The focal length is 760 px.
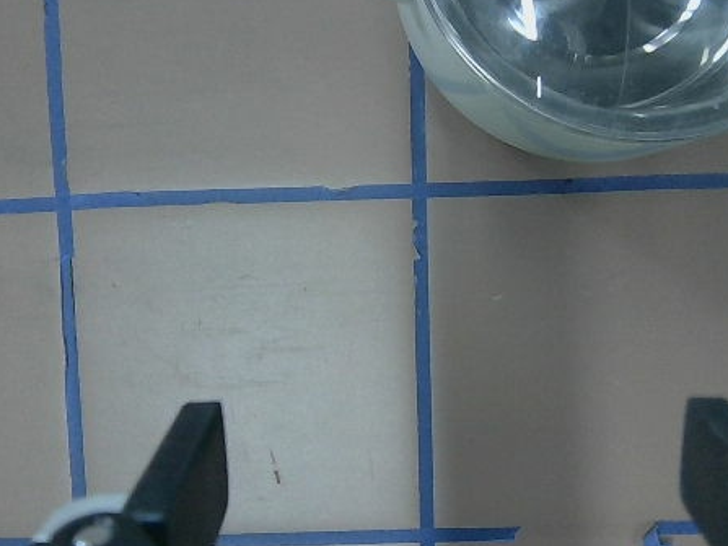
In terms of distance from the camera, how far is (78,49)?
50.5 centimetres

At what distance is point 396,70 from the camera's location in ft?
1.633

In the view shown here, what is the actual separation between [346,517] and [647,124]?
31.5 cm

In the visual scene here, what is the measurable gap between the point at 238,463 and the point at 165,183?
0.193m

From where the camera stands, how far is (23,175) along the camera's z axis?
0.509 m

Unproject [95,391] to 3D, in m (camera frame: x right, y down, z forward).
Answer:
(-0.179, 0.079, 0.513)

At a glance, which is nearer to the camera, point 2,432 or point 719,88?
point 719,88

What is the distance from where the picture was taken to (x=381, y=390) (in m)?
0.505

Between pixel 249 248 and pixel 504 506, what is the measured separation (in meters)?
0.240

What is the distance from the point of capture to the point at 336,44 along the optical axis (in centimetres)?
49.9

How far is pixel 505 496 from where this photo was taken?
1.655ft

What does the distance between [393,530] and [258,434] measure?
0.110m

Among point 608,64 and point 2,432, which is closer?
point 608,64

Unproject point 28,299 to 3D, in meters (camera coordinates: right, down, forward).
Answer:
(-0.223, 0.017, 0.512)

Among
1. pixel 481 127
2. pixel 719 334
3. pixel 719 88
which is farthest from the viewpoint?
pixel 719 334

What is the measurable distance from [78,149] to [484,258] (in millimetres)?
280

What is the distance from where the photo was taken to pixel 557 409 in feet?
1.644

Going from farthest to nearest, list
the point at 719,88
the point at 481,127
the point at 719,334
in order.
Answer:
the point at 719,334, the point at 481,127, the point at 719,88

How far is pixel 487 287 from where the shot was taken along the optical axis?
0.500 metres

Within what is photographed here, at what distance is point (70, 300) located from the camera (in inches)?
20.13

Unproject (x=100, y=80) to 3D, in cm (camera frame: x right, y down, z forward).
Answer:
(-17.6, -12.8, 50.5)

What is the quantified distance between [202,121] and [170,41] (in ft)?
0.189

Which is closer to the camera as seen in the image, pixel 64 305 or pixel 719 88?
pixel 719 88
